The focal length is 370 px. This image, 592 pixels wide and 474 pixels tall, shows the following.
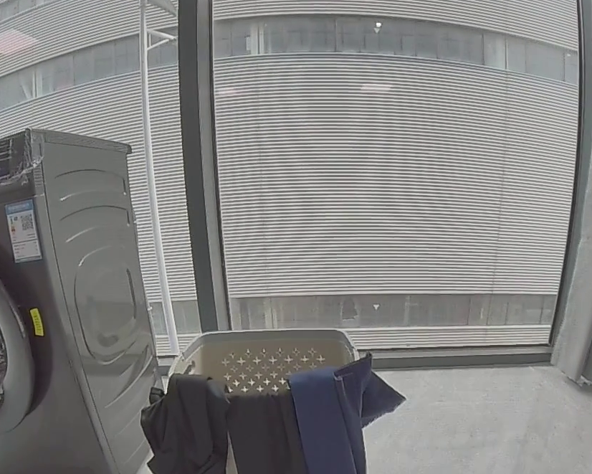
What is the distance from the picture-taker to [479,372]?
4.257ft

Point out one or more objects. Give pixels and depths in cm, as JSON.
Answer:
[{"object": "basket", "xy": [261, 355], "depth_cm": 87.9}]

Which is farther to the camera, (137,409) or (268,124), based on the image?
(268,124)

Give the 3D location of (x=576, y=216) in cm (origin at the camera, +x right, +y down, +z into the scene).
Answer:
(113.0, -15.4, 133.1)

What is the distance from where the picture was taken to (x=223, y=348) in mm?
880

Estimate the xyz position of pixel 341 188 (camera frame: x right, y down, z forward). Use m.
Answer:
(0.162, -0.179, 1.391)

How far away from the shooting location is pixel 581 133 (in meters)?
1.310

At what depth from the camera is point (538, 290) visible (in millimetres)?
1405

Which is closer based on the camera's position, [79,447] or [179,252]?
[79,447]

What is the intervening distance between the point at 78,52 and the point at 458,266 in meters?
1.670

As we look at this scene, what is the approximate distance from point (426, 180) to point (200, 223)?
81.9 centimetres

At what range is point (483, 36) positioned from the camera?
4.314ft

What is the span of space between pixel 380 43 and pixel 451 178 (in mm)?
552

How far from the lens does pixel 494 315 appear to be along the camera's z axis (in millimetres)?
1421

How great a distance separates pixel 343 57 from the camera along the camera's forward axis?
1.344 meters

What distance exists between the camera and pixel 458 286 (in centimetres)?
141.5

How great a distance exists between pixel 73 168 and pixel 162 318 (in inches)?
33.62

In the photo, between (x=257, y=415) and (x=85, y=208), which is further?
(x=85, y=208)
